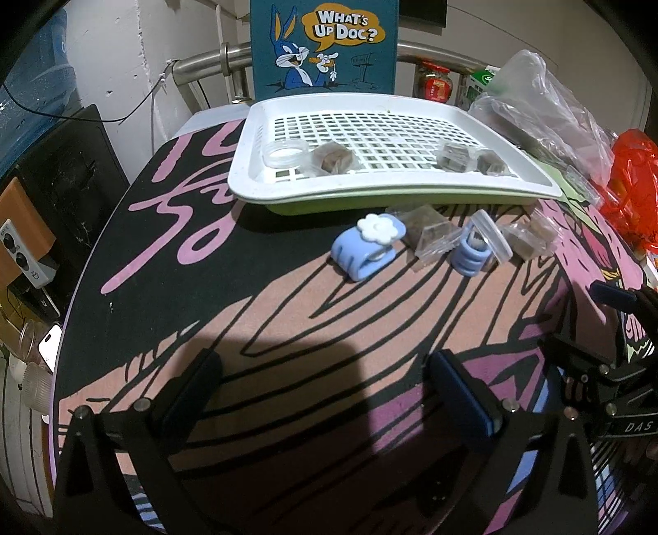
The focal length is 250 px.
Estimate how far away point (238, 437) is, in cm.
9.0
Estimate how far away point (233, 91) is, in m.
0.403
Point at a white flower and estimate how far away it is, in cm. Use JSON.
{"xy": [378, 229], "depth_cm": 13.1}
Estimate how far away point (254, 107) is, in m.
0.257
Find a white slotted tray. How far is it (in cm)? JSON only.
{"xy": [394, 134], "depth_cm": 24.9}
